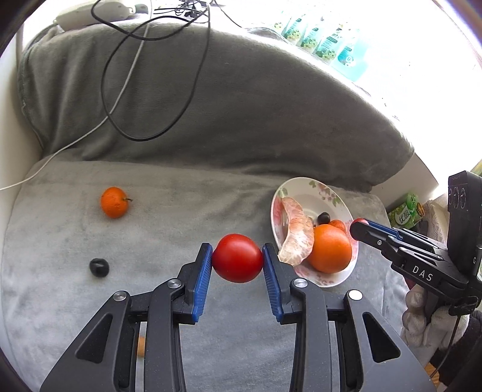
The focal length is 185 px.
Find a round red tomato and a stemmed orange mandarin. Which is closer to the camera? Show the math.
Round red tomato: at (237, 258), depth ~ 10.0 cm
Stemmed orange mandarin: at (114, 201), depth ~ 17.7 cm
Compare the depths: 10.0 < 17.7
Answer: round red tomato
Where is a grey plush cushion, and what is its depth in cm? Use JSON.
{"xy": [166, 211], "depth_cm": 22.1}
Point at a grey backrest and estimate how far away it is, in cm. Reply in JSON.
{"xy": [255, 105], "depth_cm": 21.9}
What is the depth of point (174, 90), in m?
0.19
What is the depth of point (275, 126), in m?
0.25
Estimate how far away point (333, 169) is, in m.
0.34
